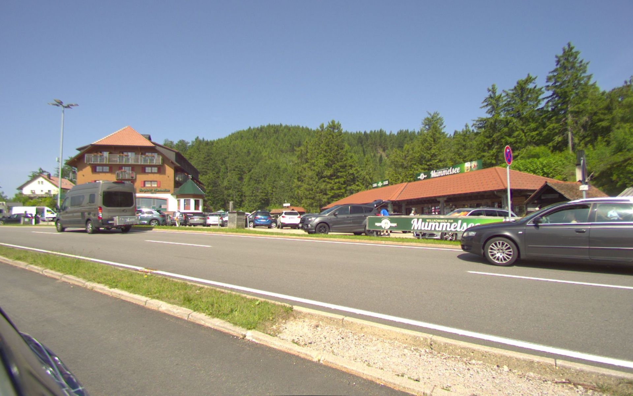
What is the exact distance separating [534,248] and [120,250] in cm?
1137

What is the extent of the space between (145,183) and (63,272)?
225 feet

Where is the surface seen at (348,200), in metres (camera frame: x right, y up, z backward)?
(6.63, -0.54, -58.53)

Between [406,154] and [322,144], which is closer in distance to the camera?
[322,144]

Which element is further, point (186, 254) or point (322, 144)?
point (322, 144)

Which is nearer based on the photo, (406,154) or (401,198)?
(401,198)

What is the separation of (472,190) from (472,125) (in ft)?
133

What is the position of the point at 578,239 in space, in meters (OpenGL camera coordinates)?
(5.21, -0.80, -6.41)

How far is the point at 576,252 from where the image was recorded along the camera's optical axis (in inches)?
254

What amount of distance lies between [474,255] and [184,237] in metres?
12.0

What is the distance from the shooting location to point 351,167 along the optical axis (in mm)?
71428

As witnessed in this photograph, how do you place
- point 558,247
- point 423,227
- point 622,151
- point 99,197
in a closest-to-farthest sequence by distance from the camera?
1. point 558,247
2. point 423,227
3. point 99,197
4. point 622,151

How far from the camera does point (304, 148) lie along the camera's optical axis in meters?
74.2

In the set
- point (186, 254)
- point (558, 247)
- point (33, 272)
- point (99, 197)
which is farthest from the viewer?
point (99, 197)

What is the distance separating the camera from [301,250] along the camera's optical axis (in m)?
9.94

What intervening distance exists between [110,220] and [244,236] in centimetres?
699

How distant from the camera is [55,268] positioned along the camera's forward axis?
690 cm

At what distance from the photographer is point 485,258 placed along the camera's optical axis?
8213mm

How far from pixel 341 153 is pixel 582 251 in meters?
61.9

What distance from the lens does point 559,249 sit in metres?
6.60

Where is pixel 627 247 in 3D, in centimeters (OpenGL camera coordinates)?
(578, -90, -602)

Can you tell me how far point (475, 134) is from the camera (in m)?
64.1

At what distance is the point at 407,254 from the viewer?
9.00 meters
